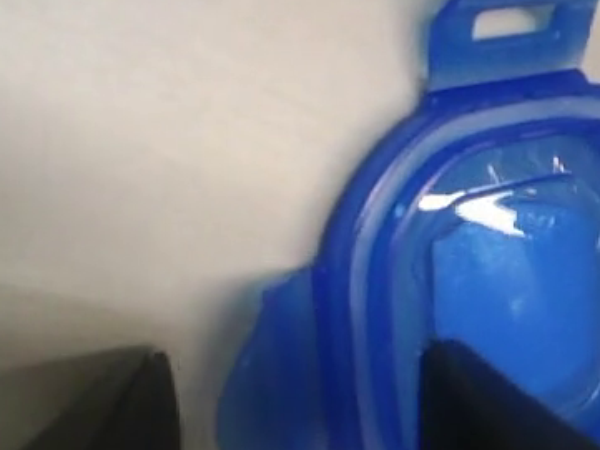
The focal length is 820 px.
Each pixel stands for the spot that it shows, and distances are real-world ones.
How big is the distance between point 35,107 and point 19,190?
11 millimetres

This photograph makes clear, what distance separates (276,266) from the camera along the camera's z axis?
12.8 cm

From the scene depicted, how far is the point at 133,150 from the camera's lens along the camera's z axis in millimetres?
116

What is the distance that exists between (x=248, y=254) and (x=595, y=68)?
7.8cm

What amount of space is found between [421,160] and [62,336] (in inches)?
2.35

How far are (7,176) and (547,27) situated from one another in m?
0.09

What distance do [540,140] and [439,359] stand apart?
46 mm

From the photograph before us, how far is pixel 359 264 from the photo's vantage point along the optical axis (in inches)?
4.88

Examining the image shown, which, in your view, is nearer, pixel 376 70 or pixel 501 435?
pixel 501 435

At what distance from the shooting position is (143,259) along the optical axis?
118 mm

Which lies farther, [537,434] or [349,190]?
[349,190]

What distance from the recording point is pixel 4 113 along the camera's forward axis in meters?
0.11

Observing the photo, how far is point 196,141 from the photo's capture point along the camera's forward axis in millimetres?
120

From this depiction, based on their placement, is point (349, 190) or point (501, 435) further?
point (349, 190)

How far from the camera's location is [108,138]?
114 mm

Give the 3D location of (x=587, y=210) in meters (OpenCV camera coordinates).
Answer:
(0.051, -0.003, 0.148)

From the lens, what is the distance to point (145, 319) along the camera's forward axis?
0.12 meters

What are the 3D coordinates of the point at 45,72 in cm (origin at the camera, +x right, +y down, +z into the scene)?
(-3.4, -2.1, 10.9)

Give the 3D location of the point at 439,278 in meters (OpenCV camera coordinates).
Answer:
(0.023, 0.009, 0.136)

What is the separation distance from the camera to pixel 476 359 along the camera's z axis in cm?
11.5

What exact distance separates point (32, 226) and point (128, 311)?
0.72 inches
